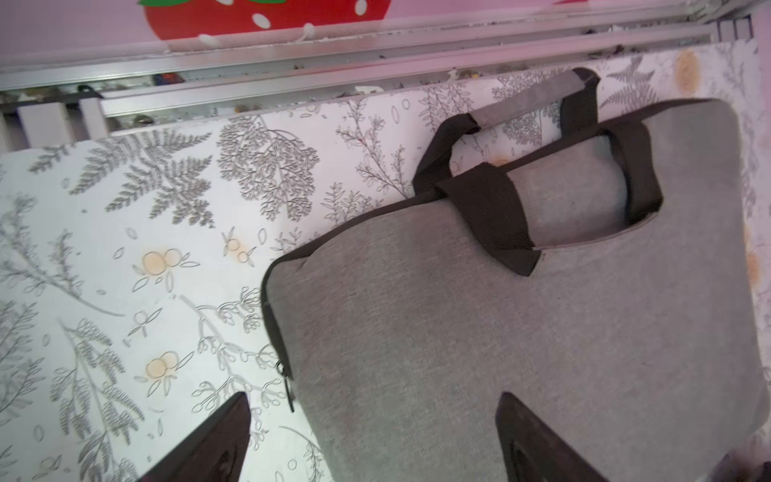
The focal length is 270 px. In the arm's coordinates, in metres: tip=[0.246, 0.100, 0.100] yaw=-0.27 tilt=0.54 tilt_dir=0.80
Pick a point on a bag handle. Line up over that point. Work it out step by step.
Bag handle: at (571, 86)
Spot straight below the gripper: (348, 347)
Error right in the image: about 0.179 m
Error up in the image: about 0.170 m
Image right, in the arm's axes = (cos(yaw), sin(yaw)) = (cos(-0.27), sin(-0.27)) = (0.964, -0.267)
Image up, in the arm's axes = (-sin(yaw), cos(yaw)) = (0.267, 0.964)
Move = error right * image right + error up * image up = 0.179 * (0.964, -0.267) + 0.170 * (0.267, 0.964) = (0.218, 0.116) m
Target = tip + move = (0.246, 0.100) + (0.218, 0.116) = (0.464, 0.216) m
Length of the move = sqrt(0.218^2 + 0.116^2) = 0.247 m
Already lined up (within 0.02 m)? 0.247 >= 0.02, so no
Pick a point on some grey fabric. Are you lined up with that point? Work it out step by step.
Grey fabric: at (617, 338)
Spot straight below the gripper: (348, 347)
Error right in the image: about 0.181 m
Error up in the image: about -0.007 m, after correcting for the viewing angle (in raw pixels, the point is above the landing spot)
Image right, in the arm's axes = (cos(yaw), sin(yaw)) = (cos(-0.27), sin(-0.27)) = (0.964, -0.267)
Image up, in the arm's axes = (-sin(yaw), cos(yaw)) = (0.267, 0.964)
Move = error right * image right + error up * image up = 0.181 * (0.964, -0.267) + (-0.007) * (0.267, 0.964) = (0.173, -0.055) m
Target = tip + move = (0.246, 0.100) + (0.173, -0.055) = (0.419, 0.045) m
Length of the move = sqrt(0.173^2 + (-0.055)^2) = 0.182 m
Lined up (within 0.02 m)? 0.182 >= 0.02, so no
